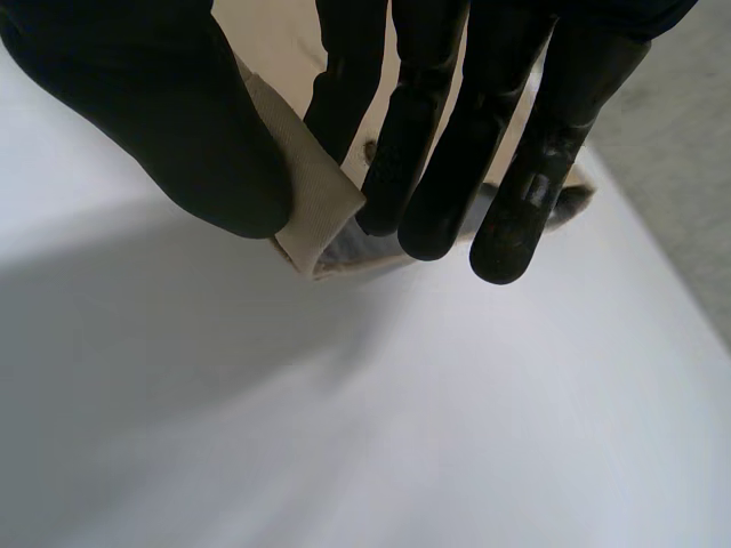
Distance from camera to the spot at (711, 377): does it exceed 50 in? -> No
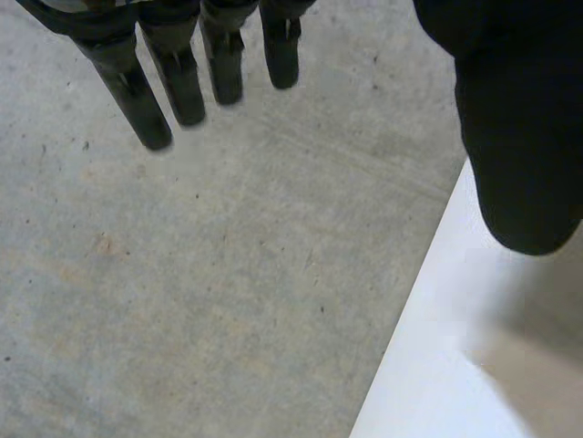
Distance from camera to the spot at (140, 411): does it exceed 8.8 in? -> Yes
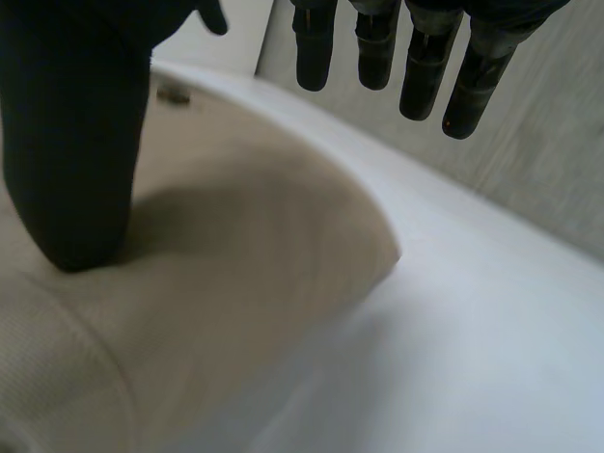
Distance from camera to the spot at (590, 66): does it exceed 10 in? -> Yes
